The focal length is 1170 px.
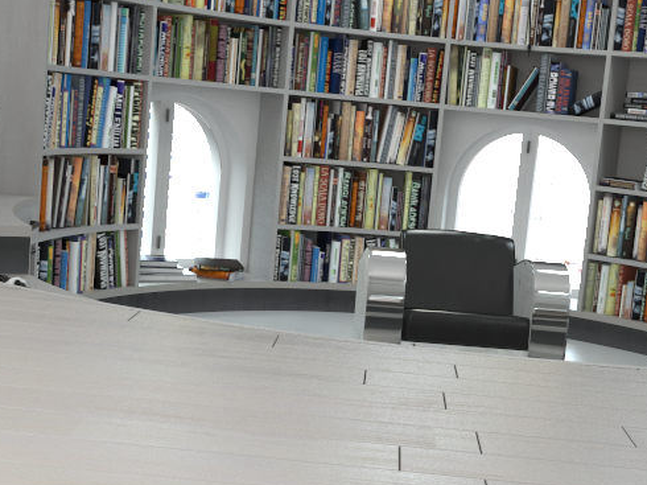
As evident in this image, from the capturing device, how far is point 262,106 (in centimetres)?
697

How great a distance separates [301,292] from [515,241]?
4.68 feet

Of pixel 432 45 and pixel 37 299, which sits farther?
pixel 432 45

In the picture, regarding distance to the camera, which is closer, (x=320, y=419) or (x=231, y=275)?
(x=320, y=419)

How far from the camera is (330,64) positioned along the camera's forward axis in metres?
6.86

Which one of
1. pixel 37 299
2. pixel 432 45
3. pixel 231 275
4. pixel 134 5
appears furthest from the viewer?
pixel 432 45

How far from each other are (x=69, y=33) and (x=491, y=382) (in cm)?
372

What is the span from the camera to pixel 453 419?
2.04 meters

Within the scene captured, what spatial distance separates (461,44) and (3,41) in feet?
9.01

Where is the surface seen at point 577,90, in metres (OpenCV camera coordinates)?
(1.52, -0.91, 6.96)

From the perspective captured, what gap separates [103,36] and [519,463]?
4.48m

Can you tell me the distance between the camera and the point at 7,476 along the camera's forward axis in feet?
5.11

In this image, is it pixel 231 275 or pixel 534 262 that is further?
pixel 231 275

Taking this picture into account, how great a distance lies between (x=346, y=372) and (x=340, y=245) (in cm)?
462

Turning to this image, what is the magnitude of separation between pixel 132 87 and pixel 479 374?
397cm

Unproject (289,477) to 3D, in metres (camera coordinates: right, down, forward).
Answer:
(-0.05, 0.33, 1.65)

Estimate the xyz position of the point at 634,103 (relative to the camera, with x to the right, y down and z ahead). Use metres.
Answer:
(1.75, -0.78, 6.55)

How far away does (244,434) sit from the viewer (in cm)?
184

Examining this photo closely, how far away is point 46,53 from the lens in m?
5.22

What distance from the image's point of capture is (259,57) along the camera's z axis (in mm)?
6663

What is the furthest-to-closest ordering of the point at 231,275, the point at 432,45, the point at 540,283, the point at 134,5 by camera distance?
1. the point at 432,45
2. the point at 231,275
3. the point at 134,5
4. the point at 540,283

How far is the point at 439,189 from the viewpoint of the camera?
23.8ft

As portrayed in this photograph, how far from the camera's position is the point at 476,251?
5159mm
